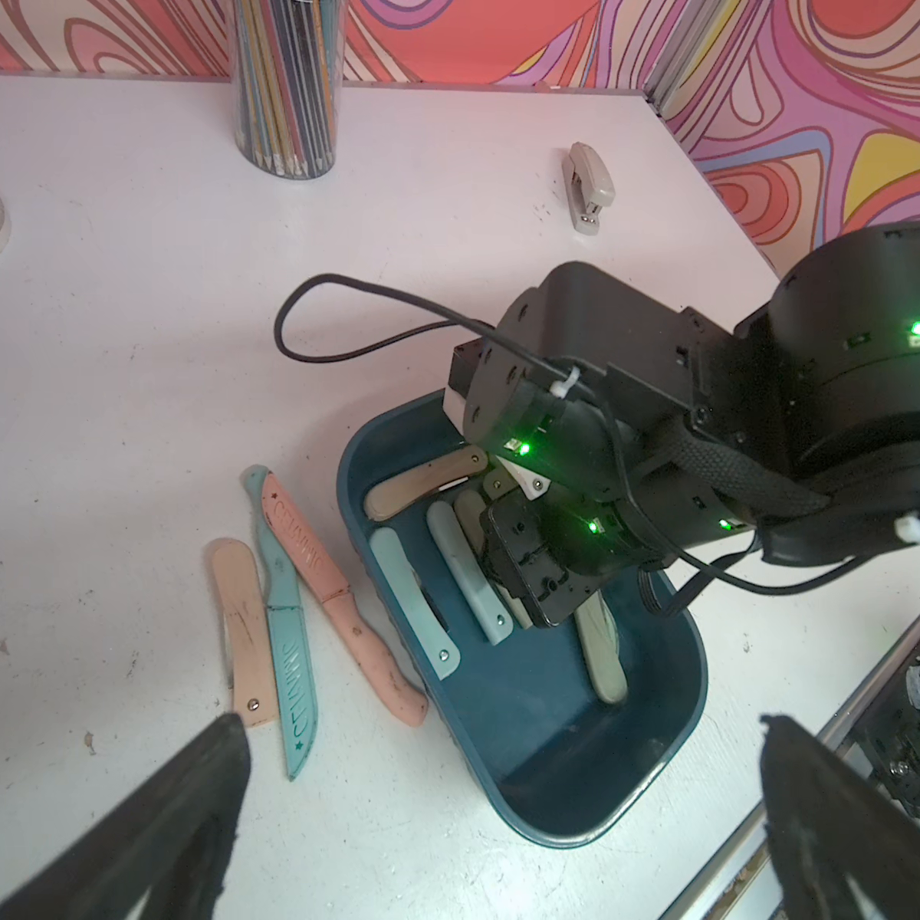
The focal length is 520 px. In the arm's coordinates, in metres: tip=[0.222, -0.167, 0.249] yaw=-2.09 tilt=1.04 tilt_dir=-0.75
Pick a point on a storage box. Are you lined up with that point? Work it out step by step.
Storage box: at (605, 796)
Spot straight below the gripper: (345, 763)
Gap right in the image ≈ 0.129 m
Gap up in the image ≈ -0.015 m
Image right, in the arm's axes = (cos(yaw), sin(yaw)) = (cos(-2.09), sin(-2.09)) = (-0.496, -0.868)
Image up, in the arm's axes = (-sin(yaw), cos(yaw)) = (0.868, -0.496)
Move = gap right × image right + gap up × image up = 0.129 × (-0.496, -0.868) + (-0.015) × (0.868, -0.496) = (-0.077, -0.105) m
Target = tip + move = (0.222, -0.167) + (-0.077, -0.105) = (0.145, -0.272) m
Distance to move = √((-0.077)² + (-0.105)²) = 0.130 m
Lined up (within 0.02 m)? 0.130 ≥ 0.02, so no
